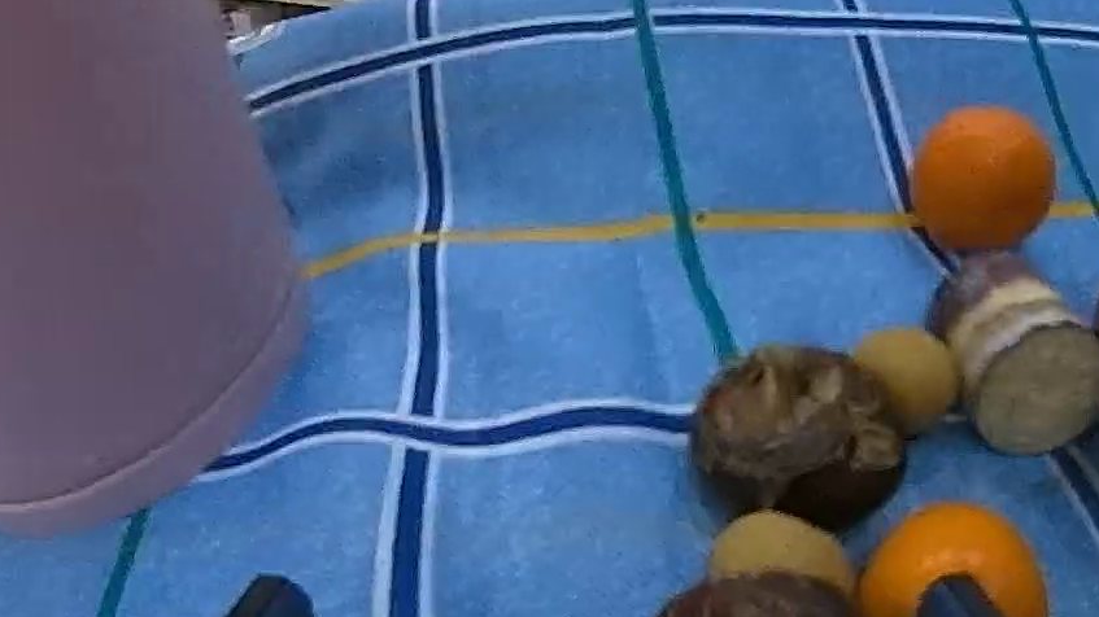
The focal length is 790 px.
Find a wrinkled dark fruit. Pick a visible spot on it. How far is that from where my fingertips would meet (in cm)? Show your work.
Where the fingertips would meet: pixel (609, 571), depth ~ 13.1 cm
Wrinkled dark fruit: pixel (797, 430), depth ~ 15.1 cm
Forward = object depth - fingertip depth = 15.1 - 13.1 = 2.0 cm
Right of the fingertips ~ 3.6 cm
Down from the fingertips ~ -2.2 cm
Distance = sqrt(forward**2 + right**2 + down**2) = sqrt(2.0**2 + 3.6**2 + (-2.2)**2) = 4.7 cm
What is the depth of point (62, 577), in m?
0.15
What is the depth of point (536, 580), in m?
0.15
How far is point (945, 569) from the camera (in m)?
0.12
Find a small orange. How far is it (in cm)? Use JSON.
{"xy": [984, 167], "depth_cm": 20.7}
